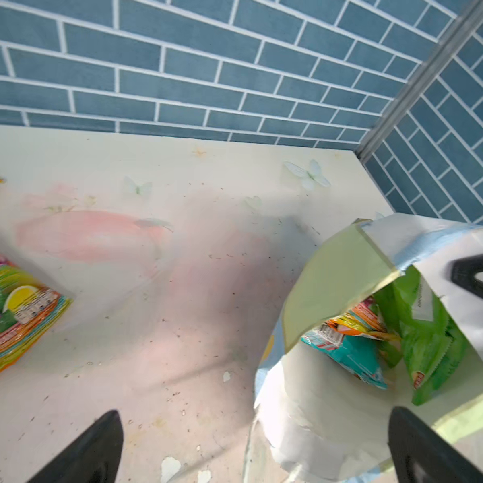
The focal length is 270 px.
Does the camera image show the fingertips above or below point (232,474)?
above
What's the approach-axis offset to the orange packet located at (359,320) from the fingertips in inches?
8.3 inches
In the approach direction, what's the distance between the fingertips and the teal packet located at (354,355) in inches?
8.2 inches
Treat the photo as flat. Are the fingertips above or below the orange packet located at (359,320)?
below
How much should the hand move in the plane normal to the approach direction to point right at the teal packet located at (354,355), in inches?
right 5.4 inches / down 6.9 inches
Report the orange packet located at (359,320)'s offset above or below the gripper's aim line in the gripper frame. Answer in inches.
down 4.9 inches
